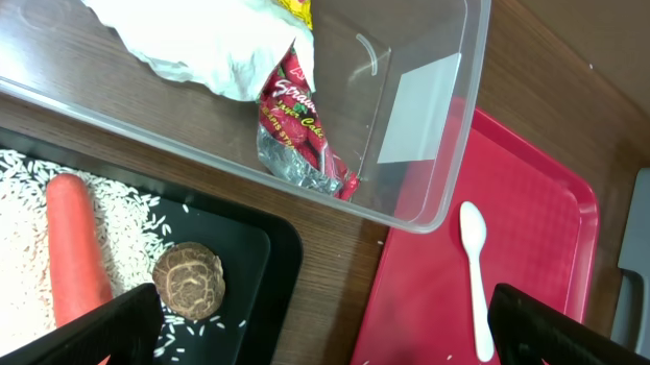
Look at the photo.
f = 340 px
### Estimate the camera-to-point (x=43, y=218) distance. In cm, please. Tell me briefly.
The range from the camera to point (x=43, y=218) is 19.5 cm.

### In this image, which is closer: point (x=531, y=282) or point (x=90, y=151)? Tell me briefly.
Between point (x=531, y=282) and point (x=90, y=151), the lens is nearest to point (x=90, y=151).

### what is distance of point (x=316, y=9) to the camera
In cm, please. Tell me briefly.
Point (x=316, y=9) lies at roughly 28.1 cm from the camera.

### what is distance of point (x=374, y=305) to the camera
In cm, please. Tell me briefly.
Looking through the camera, point (x=374, y=305) is about 28.7 cm away.

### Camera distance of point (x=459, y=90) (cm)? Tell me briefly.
The depth of point (x=459, y=90) is 21.8 cm.

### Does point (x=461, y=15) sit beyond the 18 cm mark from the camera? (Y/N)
Y

